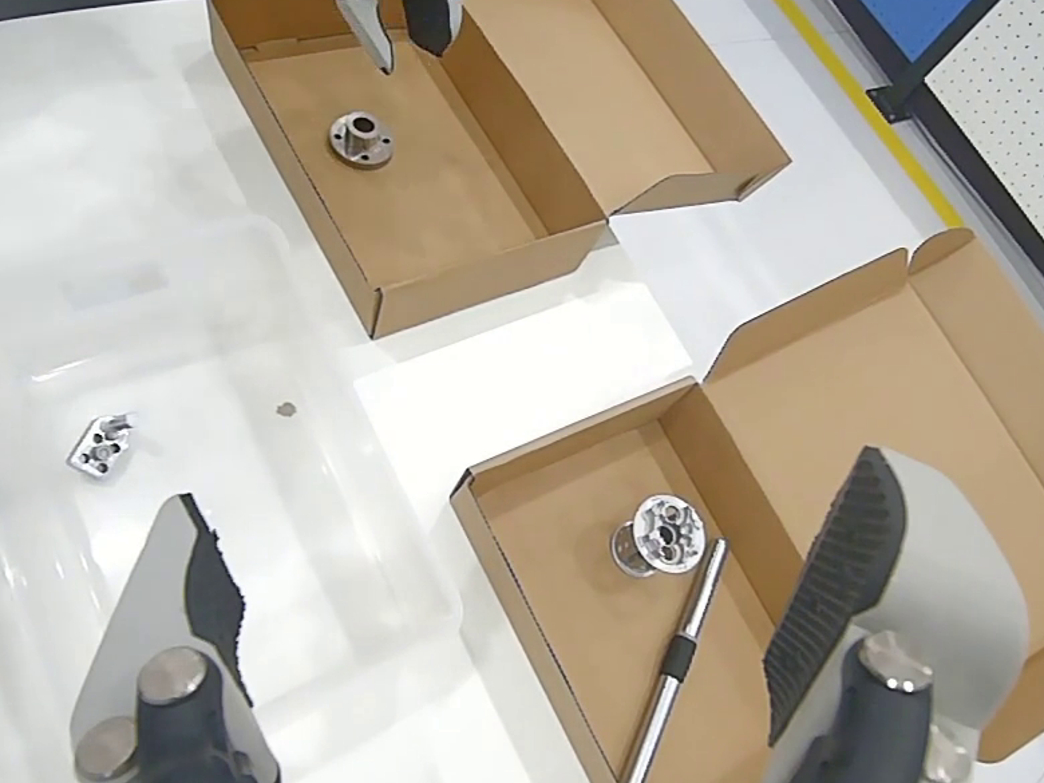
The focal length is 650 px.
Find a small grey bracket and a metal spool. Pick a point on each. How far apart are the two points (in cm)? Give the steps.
Small grey bracket: pixel (101, 446), depth ≈ 41.3 cm
Metal spool: pixel (656, 537), depth ≈ 45.3 cm
Offset across the image ≈ 37.0 cm
Depth offset = 45.3 - 41.3 = 4.0 cm
Total distance = √(offset across the image² + depth offset²) = √(37.0² + 4.0²) = 37.2 cm
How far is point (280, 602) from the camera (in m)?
0.42
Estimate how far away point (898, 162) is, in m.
1.53
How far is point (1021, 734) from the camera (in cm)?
42.2
